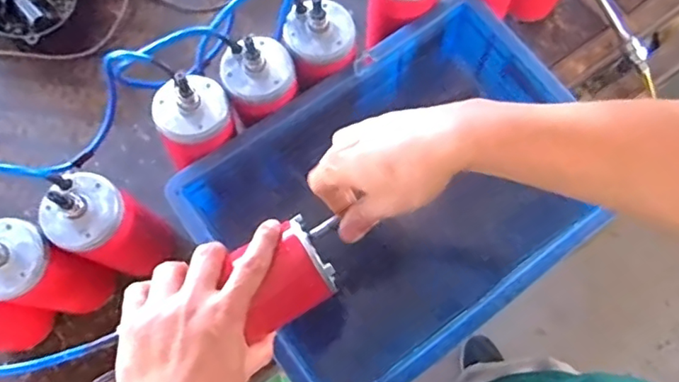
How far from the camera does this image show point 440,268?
67.1cm

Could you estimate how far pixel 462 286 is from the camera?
0.669m

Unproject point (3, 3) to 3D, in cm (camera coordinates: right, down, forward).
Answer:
(-42.2, -23.6, 73.6)

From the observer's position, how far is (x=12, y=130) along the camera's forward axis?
75.0 cm

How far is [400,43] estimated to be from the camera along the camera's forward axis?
615mm

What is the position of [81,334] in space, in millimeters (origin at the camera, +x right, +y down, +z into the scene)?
(-295, 165, 663)

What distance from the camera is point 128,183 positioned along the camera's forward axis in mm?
732

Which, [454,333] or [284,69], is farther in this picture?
[284,69]

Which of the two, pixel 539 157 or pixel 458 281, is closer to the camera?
pixel 539 157

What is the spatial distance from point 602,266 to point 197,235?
3.806ft

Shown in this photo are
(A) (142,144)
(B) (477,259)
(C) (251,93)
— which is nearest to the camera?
(C) (251,93)

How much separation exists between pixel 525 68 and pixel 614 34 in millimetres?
226

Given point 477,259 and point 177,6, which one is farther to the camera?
point 177,6

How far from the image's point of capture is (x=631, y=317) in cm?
136.8

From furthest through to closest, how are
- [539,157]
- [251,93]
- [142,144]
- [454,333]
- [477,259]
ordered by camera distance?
[142,144]
[477,259]
[251,93]
[454,333]
[539,157]

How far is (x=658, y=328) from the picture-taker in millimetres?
1357

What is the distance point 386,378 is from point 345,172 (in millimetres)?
212

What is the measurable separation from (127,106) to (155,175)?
9.5 centimetres

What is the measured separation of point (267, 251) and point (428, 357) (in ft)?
0.581

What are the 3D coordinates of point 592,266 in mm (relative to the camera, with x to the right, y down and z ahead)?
(645, 193, 1384)

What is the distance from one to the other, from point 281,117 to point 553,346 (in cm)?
108.7

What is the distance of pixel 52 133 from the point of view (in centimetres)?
74.6

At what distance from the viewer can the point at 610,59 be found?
2.404ft
